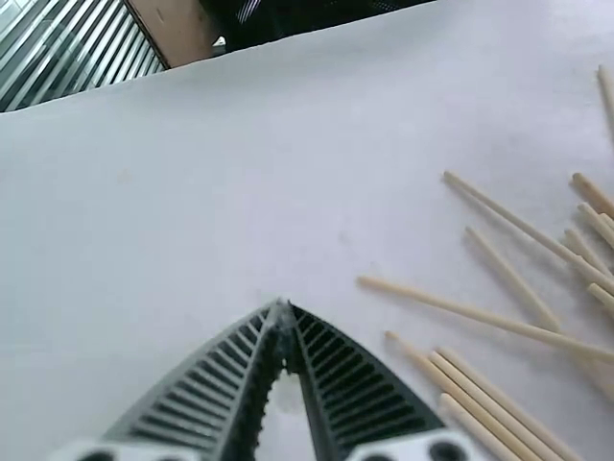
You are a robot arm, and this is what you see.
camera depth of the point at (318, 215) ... 28.2 cm
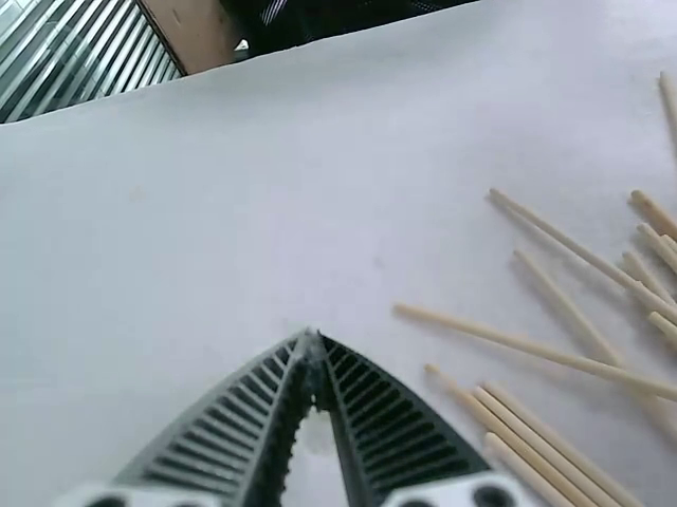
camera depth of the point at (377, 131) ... 33.6 cm
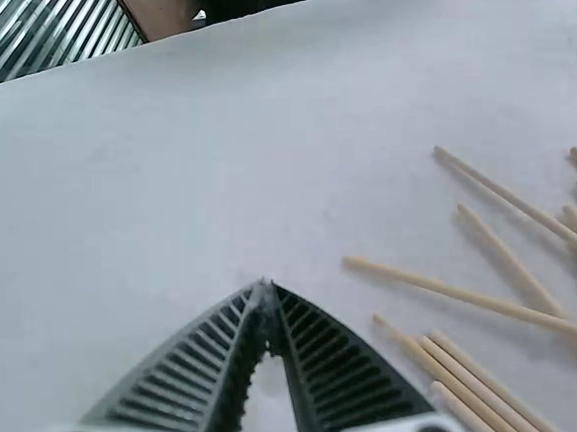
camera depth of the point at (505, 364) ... 18.6 cm
